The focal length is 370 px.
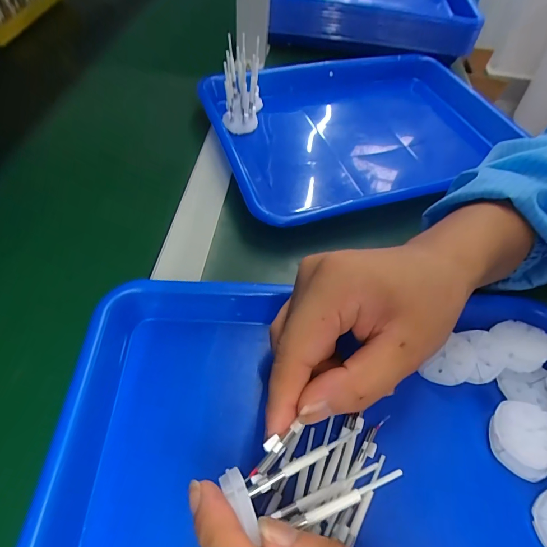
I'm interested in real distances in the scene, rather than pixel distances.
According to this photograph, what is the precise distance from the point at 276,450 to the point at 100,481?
0.115 meters

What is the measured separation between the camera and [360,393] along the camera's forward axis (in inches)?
6.48

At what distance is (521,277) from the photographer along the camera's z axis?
273 millimetres

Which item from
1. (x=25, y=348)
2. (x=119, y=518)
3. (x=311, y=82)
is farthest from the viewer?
(x=25, y=348)

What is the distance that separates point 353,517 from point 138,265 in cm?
71.9

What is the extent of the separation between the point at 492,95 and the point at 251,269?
3.918ft

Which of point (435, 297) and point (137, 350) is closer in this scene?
point (435, 297)

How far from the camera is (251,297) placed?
25.8cm

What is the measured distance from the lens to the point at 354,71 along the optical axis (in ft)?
1.563

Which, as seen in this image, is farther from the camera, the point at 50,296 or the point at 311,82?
the point at 50,296

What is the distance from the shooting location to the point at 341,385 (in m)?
0.166

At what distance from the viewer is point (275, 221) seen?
0.303m

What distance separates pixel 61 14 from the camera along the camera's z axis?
60.1cm

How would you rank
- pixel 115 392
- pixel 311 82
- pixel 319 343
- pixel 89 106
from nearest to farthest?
1. pixel 319 343
2. pixel 115 392
3. pixel 311 82
4. pixel 89 106

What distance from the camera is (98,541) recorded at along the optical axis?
0.193 metres

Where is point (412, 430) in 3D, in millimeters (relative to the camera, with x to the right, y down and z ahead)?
(99, 111, 258)

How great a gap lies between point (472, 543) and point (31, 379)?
0.801 meters

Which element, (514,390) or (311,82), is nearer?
(514,390)

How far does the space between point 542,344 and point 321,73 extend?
0.392m

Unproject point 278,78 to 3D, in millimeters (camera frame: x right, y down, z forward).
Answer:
(6, -240, 449)

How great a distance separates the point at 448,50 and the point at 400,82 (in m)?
0.089

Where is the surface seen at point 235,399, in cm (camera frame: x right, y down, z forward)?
(-2.5, 8.3, 24.1)

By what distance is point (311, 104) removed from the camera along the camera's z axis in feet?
1.578
